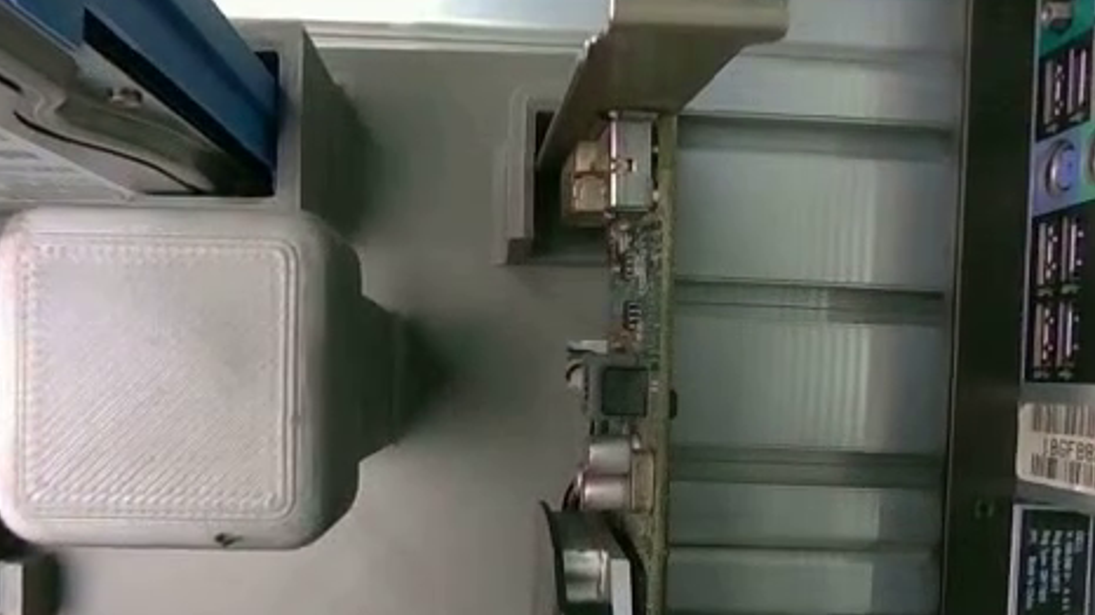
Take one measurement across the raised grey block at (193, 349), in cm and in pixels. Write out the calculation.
Actual size ≈ 2.8 cm
Edges: (193, 207), (193, 548)
Size in the image = 548 - 207 = 341 px
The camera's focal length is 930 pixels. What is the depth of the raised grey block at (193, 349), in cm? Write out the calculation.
Depth = focal length * actual size / size in the image = 930 * 2.8 / 341 = 7.6 cm
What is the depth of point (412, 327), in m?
0.217
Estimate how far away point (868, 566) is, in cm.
22.5
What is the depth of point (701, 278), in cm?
22.3
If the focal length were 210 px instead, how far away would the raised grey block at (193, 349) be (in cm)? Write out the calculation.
Depth = focal length * actual size / size in the image = 210 * 2.8 / 341 = 1.7 cm
